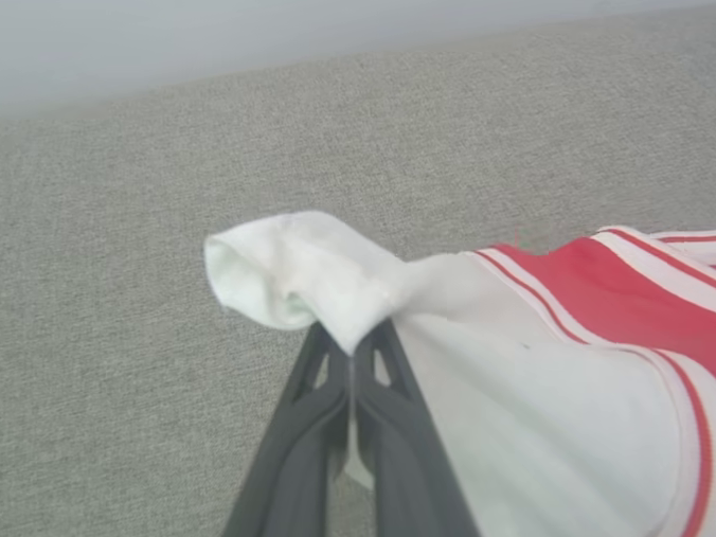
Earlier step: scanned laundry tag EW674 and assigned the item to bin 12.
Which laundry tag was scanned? EW674
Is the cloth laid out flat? No, it is bunched up and partly lifted by the gripper.
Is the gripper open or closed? Closed, pinching fabric
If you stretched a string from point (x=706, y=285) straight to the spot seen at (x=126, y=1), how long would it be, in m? 0.491
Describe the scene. A dark gripper is pinching a piece of white fabric with red bands and stripes. The fabric is bunched up at the right, over a plain grey textured surface. A pale, blurry area runs along the top of the view.
